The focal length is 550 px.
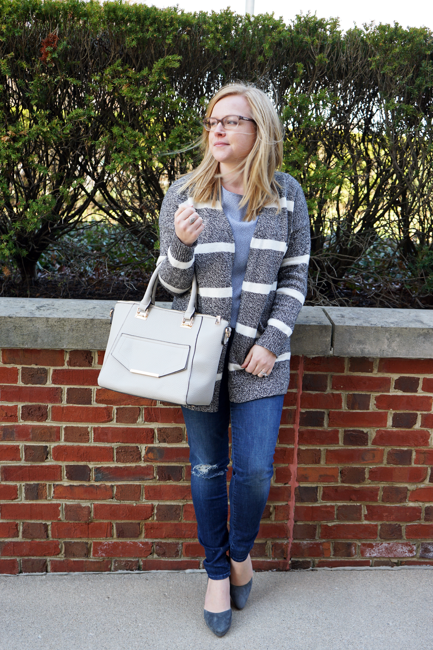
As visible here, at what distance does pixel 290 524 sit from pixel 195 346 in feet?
3.98

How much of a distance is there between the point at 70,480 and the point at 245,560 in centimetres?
86

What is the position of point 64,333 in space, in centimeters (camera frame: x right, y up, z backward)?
(-64, -4, -229)

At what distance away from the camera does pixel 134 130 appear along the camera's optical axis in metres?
2.98

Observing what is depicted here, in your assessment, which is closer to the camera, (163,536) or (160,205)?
(163,536)

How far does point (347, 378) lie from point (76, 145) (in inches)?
75.7

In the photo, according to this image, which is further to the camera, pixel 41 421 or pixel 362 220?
pixel 362 220

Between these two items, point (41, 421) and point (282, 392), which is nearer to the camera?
point (282, 392)

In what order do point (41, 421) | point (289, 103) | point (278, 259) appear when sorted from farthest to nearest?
point (289, 103) > point (41, 421) > point (278, 259)

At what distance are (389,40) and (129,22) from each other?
1398mm

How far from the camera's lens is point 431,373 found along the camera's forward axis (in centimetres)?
247

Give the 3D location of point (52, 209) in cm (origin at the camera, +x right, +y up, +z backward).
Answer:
(-93, 65, -312)

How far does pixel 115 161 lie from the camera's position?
9.63 ft

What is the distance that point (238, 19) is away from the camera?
301 cm

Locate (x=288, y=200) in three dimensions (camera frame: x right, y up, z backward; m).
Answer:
(0.27, 0.46, -2.04)

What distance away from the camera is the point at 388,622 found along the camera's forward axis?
2228 millimetres

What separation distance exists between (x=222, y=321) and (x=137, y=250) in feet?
5.45

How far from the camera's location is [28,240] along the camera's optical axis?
10.5ft

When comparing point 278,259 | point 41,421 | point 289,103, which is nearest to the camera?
point 278,259

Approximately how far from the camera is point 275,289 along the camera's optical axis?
2056mm

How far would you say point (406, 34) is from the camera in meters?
2.98

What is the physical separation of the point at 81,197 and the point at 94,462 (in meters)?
1.57

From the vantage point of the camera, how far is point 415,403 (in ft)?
8.20
